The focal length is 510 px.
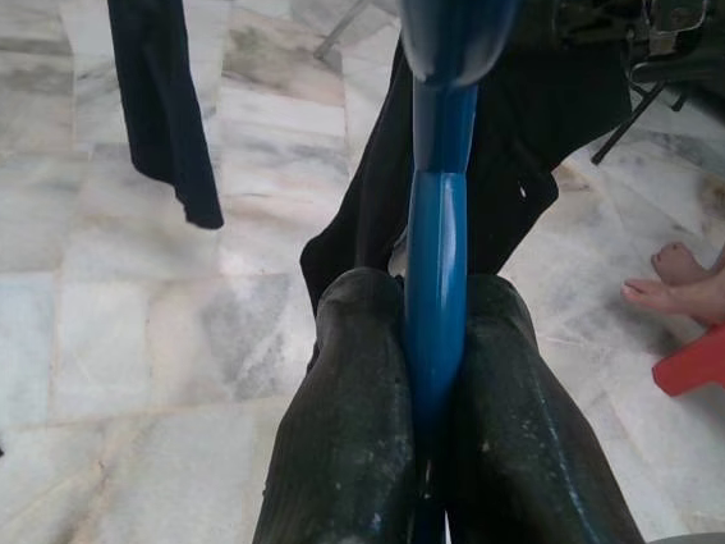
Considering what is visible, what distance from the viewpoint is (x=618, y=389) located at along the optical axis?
0.920 meters

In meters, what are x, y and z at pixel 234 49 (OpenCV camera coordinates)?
(-0.328, -0.571, 1.332)

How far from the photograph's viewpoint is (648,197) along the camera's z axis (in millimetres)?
1221

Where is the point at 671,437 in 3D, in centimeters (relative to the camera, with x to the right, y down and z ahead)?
(54.8, 29.3, 88.6)

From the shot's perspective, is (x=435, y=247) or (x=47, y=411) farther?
(x=47, y=411)

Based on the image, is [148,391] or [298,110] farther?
[298,110]

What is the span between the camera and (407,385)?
64 millimetres

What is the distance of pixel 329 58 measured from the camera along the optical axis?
136.2 cm

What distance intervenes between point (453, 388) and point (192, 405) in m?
0.814

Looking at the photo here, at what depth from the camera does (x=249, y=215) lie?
3.389 ft

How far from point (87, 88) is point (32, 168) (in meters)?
0.262

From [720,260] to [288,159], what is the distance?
87.2 cm

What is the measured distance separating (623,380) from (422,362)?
39.63 inches

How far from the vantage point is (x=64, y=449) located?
0.745 metres

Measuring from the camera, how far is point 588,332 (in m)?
0.977

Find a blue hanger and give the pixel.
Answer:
(439, 213)

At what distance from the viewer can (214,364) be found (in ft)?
2.789

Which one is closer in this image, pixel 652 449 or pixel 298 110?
pixel 652 449
